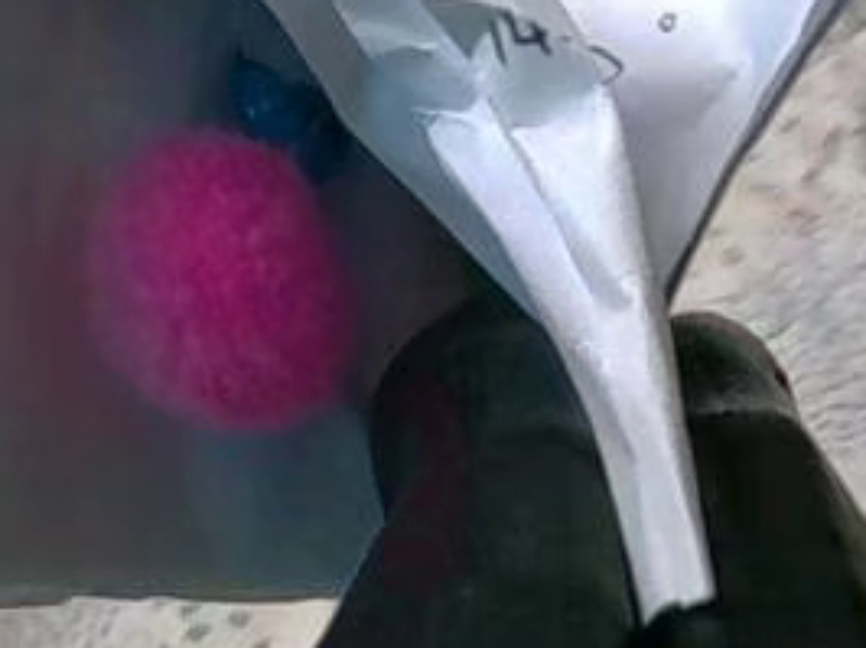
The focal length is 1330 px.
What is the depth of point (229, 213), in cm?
9.8
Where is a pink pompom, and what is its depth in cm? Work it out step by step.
Location: (216, 271)
Endpoints: (221, 135), (221, 424)
Size in the image = 424 − 135 = 289 px
Physical size ≈ 2.2 cm
Depth = focal length × physical size ÷ size in the image = 1330 × 2.2 ÷ 289 = 10.1 cm
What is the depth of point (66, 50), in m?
0.09
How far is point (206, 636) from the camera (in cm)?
37.1
